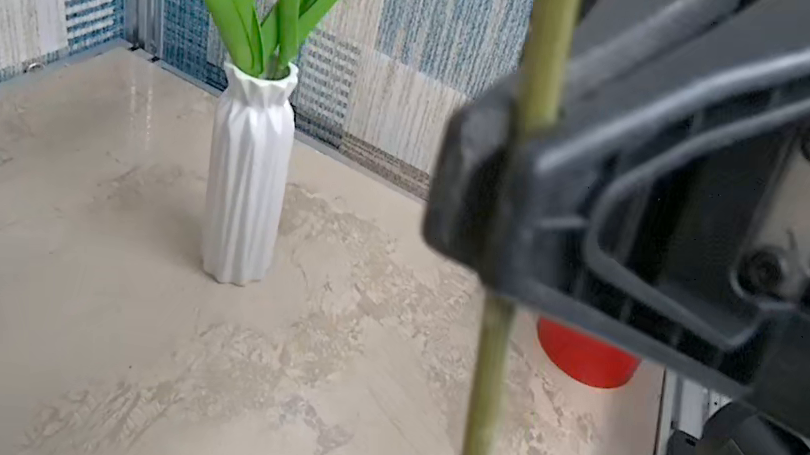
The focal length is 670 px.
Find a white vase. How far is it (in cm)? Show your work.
Location: (252, 137)
Endpoints: (208, 169), (285, 178)
Size in the image = √((285 − 208)² + (178 − 169)²) = 78 px
True size ≈ 5.8 cm
Distance = focal length × true size / size in the image = 670 × 5.8 / 78 = 49.8 cm
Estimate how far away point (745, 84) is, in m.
0.086
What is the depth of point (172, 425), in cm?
47.0
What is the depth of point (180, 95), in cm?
76.4
